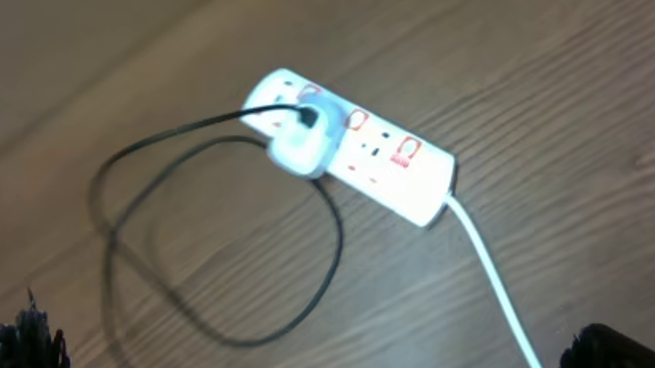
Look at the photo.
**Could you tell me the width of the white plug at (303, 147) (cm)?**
I'd put it at 5.2 cm.

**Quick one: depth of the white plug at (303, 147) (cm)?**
The white plug at (303, 147) sits about 43.9 cm away.

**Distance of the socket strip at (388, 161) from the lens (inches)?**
Its depth is about 17.5 in.

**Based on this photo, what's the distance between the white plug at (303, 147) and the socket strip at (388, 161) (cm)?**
Around 7.4 cm, point to point.

